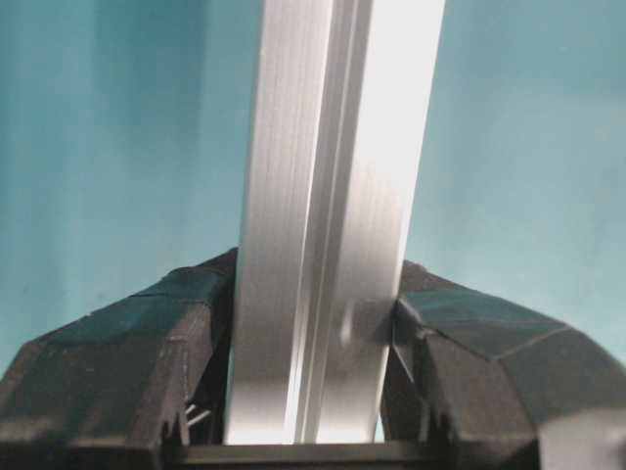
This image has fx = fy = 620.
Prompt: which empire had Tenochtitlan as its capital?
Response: The Aztec Empire

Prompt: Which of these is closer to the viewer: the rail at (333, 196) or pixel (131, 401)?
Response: pixel (131, 401)

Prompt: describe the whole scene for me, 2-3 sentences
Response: Two dark gripper fingers come in from the lower left and lower right and close around a silver metal bar. The bar runs up out of the top of the frame, tilted slightly to the right, with a groove down its middle. Behind it is a plain teal background with soft shading and no other distinct objects.

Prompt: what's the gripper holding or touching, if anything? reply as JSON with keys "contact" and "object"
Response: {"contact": true, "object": "silver grooved metal bar"}

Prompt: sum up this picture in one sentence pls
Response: A close-up of a silver, brushed-metal bar with a groove along its length, sitting between two dark gripper fingers against a blurry teal background.

